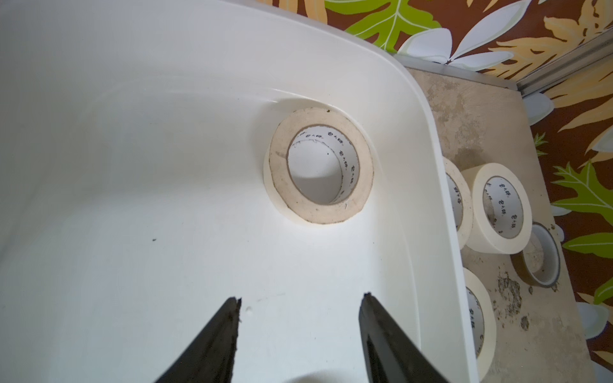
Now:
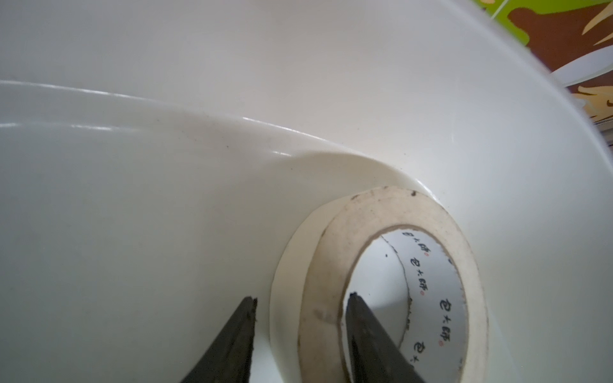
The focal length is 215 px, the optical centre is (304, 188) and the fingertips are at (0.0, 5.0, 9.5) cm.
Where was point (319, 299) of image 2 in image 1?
[277, 148]
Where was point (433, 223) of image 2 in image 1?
[340, 125]
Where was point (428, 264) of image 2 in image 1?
[344, 150]
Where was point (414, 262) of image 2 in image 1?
[341, 153]
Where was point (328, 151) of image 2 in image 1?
[292, 98]
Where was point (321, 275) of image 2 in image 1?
[278, 140]
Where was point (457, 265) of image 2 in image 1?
[354, 145]
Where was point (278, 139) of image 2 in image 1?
[268, 93]
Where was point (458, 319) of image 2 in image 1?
[356, 172]
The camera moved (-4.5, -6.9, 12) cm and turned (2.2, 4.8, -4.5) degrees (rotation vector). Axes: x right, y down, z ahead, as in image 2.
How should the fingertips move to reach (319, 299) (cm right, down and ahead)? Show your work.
In image 1: (277, 148)
Lens distortion: small, but non-square pixels can throw off triangulation
Depth by eye ≈ 8.2 cm
Right of the camera ≈ 0.6 cm
Down from the camera ≈ 4.0 cm
From the fingertips = (right, down, depth) − fingertips = (0.6, 4.0, 8.2) − (0.0, 5.0, 9.5) = (0.6, -1.0, -1.3) cm
Between the fingers? maybe
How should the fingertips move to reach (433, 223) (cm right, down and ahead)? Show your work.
In image 1: (340, 125)
Lens distortion: small
Corrected for the turn = (340, 125) rotated by (-2.2, -4.8, 4.5) degrees = (326, 137)
Disparity in x = 326 − 433 = -107 px
Pixels from centre = 326 − 304 = 22 px
Depth = (focal length × move right − pixels from centre × move ahead) / disparity = (215 × (-4.5) − 22 × 12) / (-107) = (-967.5 − 264) / (-107) = -1231.5 / (-107) = 11.5 cm
Right of the camera = (x − centre x) × depth / focal length = (433 − 304) × 11.5 / 215 = 6.9 cm
Down from the camera = (y − centre y) × depth / focal length = (223 − 188) × 11.5 / 215 = 1.9 cm
From the fingertips = (right, down, depth) − fingertips = (6.9, 1.9, 11.5) − (0.0, 5.0, 9.5) = (6.9, -3.1, 2.0) cm
Between the fingers? no
